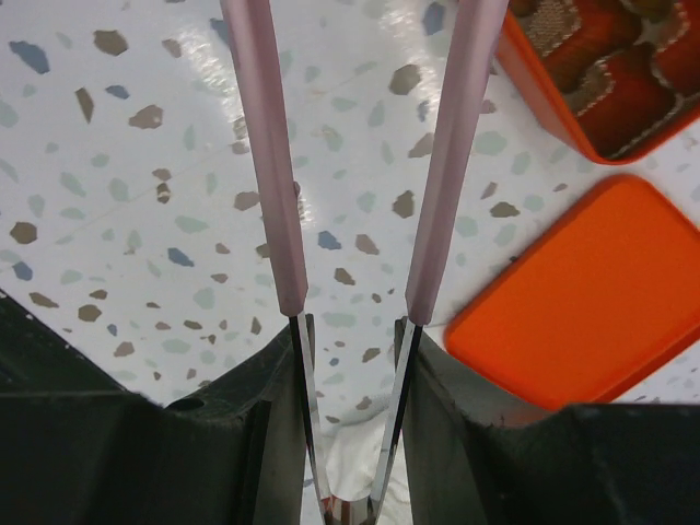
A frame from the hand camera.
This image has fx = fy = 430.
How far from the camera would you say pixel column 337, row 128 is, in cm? Roughly 25.3 cm.
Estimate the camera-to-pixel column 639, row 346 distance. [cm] Roughly 36.9 cm.
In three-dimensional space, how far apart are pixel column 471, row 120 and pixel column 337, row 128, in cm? Roughly 18.6 cm.
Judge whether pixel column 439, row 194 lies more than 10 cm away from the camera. No.
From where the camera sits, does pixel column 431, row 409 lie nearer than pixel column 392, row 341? Yes.
